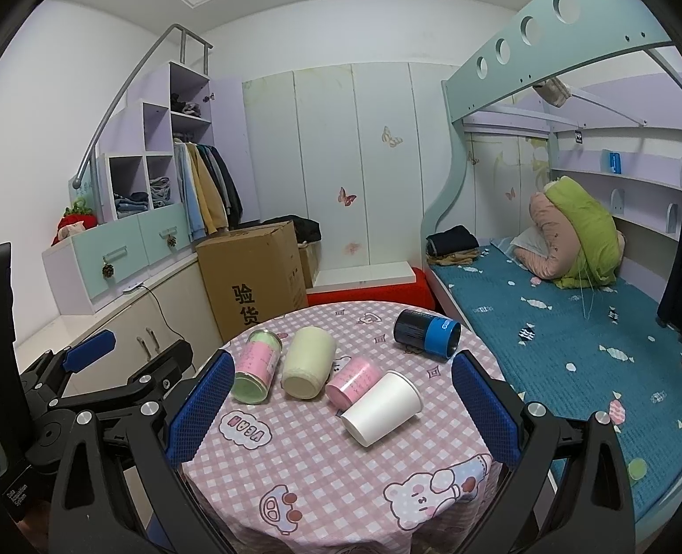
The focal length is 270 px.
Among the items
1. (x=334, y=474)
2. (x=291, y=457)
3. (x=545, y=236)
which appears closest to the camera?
(x=334, y=474)

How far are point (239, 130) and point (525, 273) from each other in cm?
203.4

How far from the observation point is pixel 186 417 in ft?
0.224

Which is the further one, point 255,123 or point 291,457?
point 255,123

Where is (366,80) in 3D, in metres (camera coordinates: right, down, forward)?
(0.174, -1.331, 1.480)

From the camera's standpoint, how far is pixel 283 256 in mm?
1243

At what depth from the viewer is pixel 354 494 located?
0.755 ft

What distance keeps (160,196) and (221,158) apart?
57.2cm

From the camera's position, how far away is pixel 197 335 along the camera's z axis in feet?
3.835

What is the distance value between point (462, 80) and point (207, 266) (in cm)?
171.5

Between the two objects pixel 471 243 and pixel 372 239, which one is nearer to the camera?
pixel 471 243

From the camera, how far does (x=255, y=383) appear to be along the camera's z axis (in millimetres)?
373

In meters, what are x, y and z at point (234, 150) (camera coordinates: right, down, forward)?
(-0.726, -0.866, 1.615)

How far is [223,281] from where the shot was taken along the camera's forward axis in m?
1.241

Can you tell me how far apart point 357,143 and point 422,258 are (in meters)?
0.916

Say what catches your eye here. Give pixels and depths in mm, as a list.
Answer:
- dark blue cup (426, 332): 433 mm
- teal mattress (561, 324): 828 mm
- white paper cup (382, 407): 291 mm
- pink checked cloth (306, 474): 263 mm
- cream cup (308, 362): 385 mm
- green-and-pink can (255, 366): 393 mm

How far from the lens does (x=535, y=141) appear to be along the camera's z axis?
1485mm

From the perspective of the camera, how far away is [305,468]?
0.895 ft
